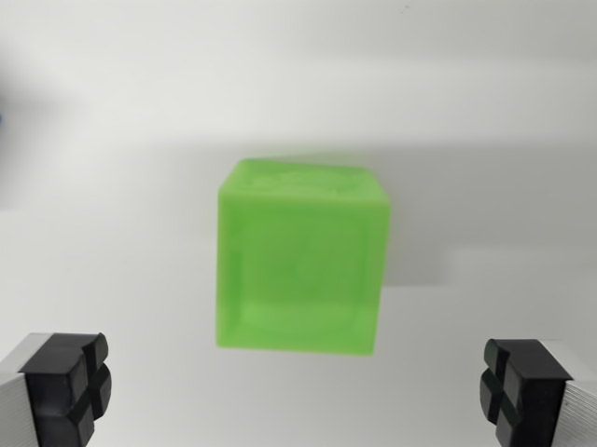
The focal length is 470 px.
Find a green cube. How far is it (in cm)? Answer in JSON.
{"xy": [303, 227], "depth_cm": 14.6}
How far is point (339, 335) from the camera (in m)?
0.16
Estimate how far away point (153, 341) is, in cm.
21.6
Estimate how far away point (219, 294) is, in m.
0.15
